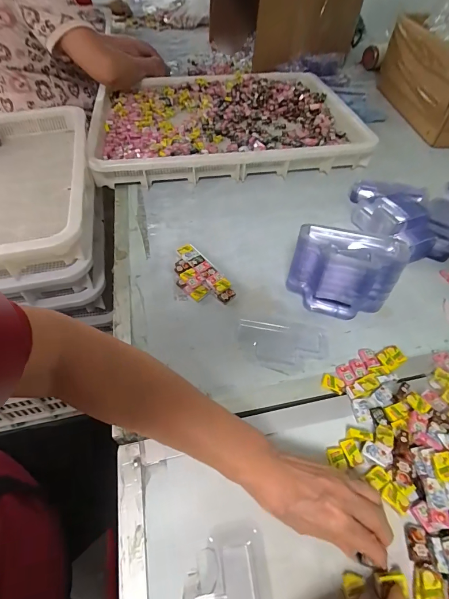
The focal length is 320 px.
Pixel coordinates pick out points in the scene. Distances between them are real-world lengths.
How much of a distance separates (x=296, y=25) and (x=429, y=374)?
116.0 cm

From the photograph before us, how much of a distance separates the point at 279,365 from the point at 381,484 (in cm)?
16.9

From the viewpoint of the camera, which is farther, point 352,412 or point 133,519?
point 352,412

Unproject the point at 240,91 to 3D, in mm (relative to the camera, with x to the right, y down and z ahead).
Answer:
(47, -591, 916)

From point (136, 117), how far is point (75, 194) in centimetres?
36.0

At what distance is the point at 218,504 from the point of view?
1.079ft

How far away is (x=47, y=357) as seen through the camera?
0.826ft

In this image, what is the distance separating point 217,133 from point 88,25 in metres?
0.364

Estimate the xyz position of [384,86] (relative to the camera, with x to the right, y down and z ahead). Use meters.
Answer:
(0.554, -0.737, 1.114)

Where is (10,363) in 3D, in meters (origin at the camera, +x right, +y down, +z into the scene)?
(-0.140, 0.042, 0.210)

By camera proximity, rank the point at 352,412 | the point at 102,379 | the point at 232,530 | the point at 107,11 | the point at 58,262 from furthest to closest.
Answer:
the point at 107,11 > the point at 58,262 > the point at 352,412 > the point at 232,530 > the point at 102,379

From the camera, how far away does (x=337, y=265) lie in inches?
15.95

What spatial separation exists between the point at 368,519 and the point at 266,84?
1.036 m

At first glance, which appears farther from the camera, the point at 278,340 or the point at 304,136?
the point at 304,136

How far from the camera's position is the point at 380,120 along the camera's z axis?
0.913 meters

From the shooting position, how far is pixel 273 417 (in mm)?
384

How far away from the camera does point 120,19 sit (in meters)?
1.343

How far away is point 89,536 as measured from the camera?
452 millimetres

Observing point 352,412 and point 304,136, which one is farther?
point 304,136

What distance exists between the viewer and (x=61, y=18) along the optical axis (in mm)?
689

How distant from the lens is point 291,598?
0.950 feet

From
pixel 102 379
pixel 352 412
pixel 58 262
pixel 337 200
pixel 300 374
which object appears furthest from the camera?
pixel 337 200

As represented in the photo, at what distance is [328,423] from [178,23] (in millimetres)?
1712
